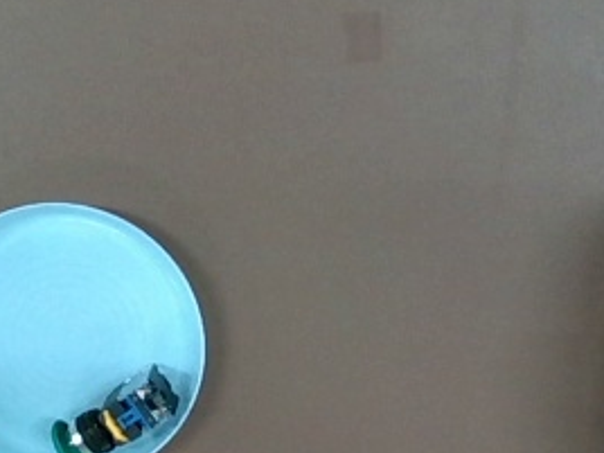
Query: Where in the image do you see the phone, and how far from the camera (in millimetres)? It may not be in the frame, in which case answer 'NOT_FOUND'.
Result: NOT_FOUND
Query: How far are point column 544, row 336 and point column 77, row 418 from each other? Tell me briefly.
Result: The distance from point column 544, row 336 to point column 77, row 418 is 307 mm.
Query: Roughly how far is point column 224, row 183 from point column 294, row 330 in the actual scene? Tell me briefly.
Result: As the crow flies, point column 224, row 183 to point column 294, row 330 is 106 mm.
